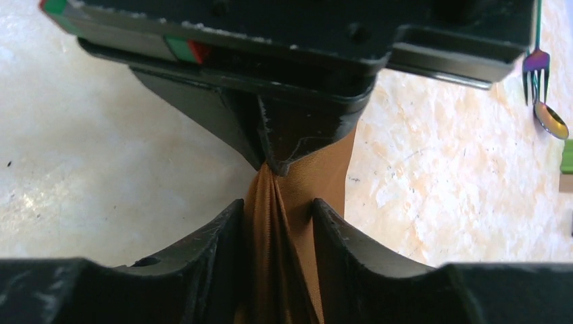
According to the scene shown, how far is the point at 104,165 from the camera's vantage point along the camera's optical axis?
0.127m

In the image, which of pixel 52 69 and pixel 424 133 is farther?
pixel 424 133

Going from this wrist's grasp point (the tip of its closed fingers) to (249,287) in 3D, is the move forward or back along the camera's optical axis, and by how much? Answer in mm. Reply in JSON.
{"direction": "back", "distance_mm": 21}

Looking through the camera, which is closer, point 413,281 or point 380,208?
point 413,281

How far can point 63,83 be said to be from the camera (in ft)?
0.391

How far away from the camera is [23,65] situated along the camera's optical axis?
0.113 metres

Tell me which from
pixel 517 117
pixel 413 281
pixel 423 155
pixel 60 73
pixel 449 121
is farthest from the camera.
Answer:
pixel 517 117

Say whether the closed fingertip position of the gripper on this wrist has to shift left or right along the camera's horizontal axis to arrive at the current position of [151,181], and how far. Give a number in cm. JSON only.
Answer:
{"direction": "left", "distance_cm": 6.0}

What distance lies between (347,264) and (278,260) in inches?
2.36

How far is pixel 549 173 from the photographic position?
38.7 cm

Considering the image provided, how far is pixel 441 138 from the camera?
257mm

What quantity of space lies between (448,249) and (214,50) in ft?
0.924

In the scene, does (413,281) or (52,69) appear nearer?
(413,281)

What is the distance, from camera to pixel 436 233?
25.4 centimetres

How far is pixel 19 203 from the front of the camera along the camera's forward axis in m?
0.112

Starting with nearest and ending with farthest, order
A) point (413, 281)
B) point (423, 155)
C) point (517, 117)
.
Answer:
point (413, 281)
point (423, 155)
point (517, 117)

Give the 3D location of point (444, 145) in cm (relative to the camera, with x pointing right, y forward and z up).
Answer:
(14.1, 26.0, 1.7)

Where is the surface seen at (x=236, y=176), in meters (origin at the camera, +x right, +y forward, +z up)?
(-0.027, 0.158, -0.007)

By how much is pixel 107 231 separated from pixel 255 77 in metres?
0.113

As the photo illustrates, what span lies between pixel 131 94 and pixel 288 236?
0.096 meters

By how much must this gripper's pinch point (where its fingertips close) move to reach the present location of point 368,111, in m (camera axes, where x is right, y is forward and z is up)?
(0.063, 0.061, 0.058)

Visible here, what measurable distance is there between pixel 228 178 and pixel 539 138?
41.6 cm

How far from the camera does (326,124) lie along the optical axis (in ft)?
0.205

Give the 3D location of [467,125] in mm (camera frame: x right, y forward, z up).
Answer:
(174, 279, 37)

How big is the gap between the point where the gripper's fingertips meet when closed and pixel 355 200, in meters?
0.075

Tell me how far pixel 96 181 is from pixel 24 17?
0.069 meters

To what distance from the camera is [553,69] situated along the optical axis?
1.284 feet
